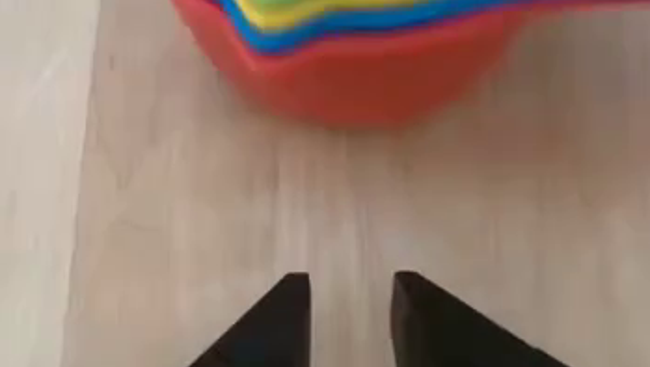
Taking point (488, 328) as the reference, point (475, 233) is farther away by 2 inches.
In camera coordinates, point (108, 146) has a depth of 6 inches.
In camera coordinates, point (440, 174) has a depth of 5 inches.
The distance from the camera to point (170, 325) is 5 inches.
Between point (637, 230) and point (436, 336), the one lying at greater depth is point (637, 230).
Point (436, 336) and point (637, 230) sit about 3 inches from each other.
